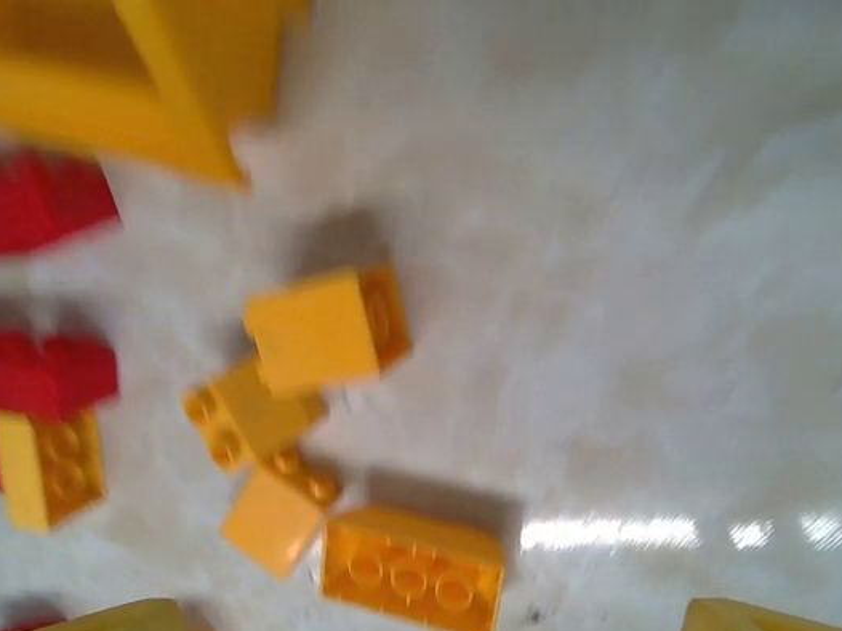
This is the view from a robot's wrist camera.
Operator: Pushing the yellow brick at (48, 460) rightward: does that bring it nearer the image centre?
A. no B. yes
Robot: B
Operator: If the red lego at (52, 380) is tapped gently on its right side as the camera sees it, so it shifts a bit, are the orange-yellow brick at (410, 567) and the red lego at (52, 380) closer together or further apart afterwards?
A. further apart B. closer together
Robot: A
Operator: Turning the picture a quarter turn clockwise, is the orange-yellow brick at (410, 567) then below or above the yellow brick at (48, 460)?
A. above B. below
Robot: B
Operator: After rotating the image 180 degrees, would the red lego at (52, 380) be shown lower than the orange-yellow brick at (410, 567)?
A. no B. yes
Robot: B
